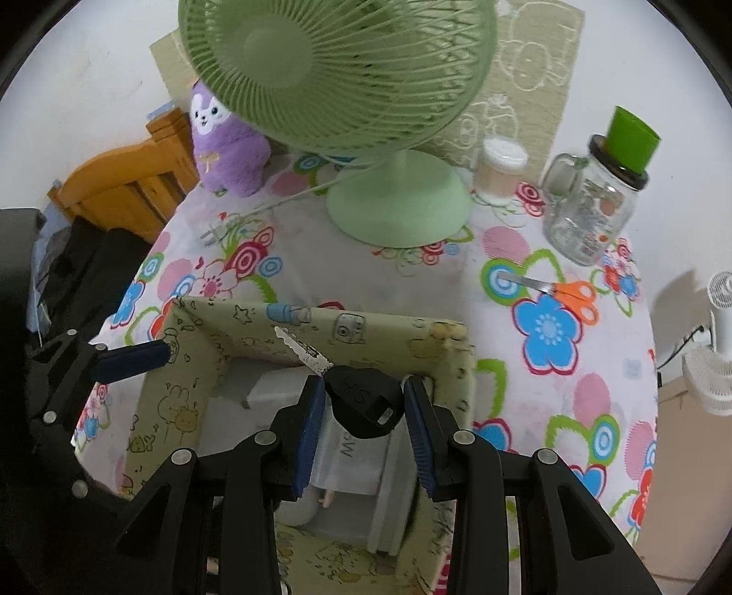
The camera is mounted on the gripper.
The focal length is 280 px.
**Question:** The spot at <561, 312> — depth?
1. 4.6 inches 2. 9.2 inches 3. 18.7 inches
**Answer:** 2.

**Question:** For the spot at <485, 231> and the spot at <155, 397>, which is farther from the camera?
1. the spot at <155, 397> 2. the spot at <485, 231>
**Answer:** 2.

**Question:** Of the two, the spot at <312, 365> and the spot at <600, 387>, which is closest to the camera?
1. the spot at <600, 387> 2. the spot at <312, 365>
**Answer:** 2.

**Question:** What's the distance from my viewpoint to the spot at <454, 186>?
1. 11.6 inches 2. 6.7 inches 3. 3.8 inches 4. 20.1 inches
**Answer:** 1.

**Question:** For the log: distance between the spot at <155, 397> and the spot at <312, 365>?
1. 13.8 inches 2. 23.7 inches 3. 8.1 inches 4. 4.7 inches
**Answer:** 4.

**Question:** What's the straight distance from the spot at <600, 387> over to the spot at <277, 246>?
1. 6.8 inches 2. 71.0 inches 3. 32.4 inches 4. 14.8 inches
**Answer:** 4.

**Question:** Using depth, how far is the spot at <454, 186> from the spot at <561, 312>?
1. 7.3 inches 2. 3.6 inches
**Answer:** 1.

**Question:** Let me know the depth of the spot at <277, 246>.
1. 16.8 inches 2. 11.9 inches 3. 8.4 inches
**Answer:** 2.

